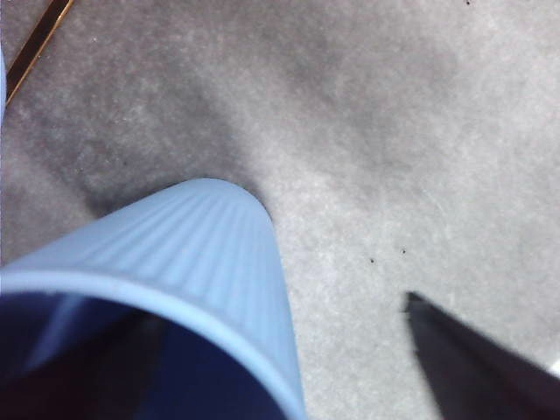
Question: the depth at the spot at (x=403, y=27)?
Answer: I'd say 0.143 m.

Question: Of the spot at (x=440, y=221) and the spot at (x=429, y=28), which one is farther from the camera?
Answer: The spot at (x=440, y=221) is deeper.

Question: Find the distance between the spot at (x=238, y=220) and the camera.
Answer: Somewhere near 0.126 m.

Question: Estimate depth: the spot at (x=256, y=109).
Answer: That's 0.154 m.

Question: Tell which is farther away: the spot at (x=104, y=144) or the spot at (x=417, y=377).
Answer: My answer is the spot at (x=417, y=377).

